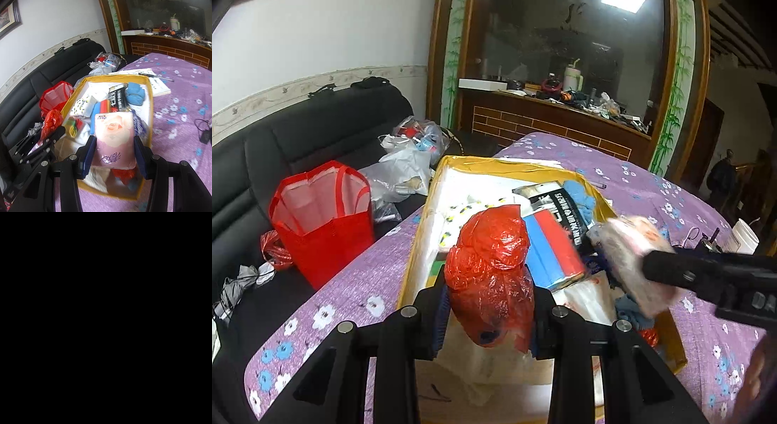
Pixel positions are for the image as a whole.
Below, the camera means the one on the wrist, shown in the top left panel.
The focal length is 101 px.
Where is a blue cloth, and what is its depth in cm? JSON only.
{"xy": [134, 94], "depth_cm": 25.4}
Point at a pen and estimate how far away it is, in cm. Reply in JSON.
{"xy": [163, 78], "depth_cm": 33.8}
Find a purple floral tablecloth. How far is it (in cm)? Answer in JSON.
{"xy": [184, 91], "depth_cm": 27.9}
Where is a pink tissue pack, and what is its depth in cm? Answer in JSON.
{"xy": [115, 135], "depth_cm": 12.0}
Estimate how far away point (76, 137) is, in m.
0.206
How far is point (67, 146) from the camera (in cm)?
19.4
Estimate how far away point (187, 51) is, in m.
0.664
